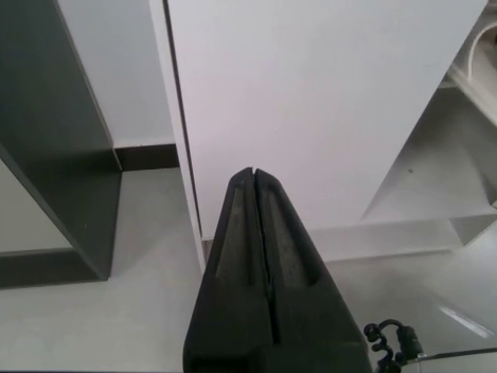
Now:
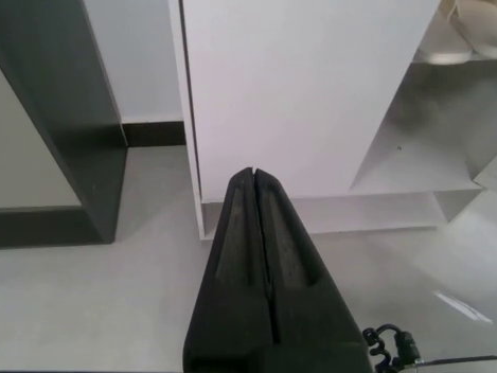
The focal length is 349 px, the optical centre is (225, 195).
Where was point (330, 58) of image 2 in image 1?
[343, 95]
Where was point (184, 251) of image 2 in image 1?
[185, 286]
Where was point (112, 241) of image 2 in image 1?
[108, 276]
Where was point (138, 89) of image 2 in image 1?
[130, 112]
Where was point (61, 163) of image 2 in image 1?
[48, 208]
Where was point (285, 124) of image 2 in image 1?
[293, 161]
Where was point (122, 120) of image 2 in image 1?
[114, 144]
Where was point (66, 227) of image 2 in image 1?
[58, 263]
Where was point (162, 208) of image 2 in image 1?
[160, 238]
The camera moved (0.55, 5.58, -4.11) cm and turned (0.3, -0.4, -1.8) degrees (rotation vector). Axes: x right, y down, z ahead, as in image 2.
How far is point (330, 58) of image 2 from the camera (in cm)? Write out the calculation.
In image 1: (343, 95)
Lens distortion: small
With the camera's turn undone = (343, 95) rotated by (-0.3, 0.4, 1.8) degrees = (349, 101)
Disparity in y = 101 - 58 = 43 px
Pixels from centre = 101 - 195 = -94 px
Depth = (focal length · move down - pixels from centre · move ahead) / disparity = (349 · 5.58 - (-94) · (-4.11)) / 43 = (1947.42 - 386.34) / 43 = 1561.08 / 43 = 36.3 cm
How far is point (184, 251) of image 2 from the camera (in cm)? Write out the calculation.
In image 1: (185, 286)
Lens distortion: small
With the camera's turn undone = (185, 286) rotated by (-0.3, 0.4, 1.8) degrees = (185, 287)
Disparity in y = 287 - 251 = 36 px
Pixels from centre = 287 - 195 = 92 px
Depth = (focal length · move down - pixels from centre · move ahead) / disparity = (349 · 5.58 - 92 · (-4.11)) / 36 = (1947.42 - (-378.12)) / 36 = 2325.54 / 36 = 64.6 cm
